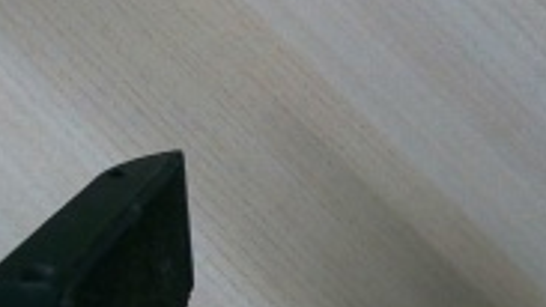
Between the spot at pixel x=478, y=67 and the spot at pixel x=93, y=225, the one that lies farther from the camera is the spot at pixel x=478, y=67.
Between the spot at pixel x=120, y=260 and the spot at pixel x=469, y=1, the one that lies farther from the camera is the spot at pixel x=469, y=1.
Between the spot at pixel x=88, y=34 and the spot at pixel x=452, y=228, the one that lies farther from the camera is the spot at pixel x=88, y=34.
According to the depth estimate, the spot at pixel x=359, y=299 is 0.141 meters from the camera.
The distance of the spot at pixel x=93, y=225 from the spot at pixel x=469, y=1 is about 0.103 meters.
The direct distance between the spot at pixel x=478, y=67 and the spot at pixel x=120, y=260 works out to 0.096 meters.
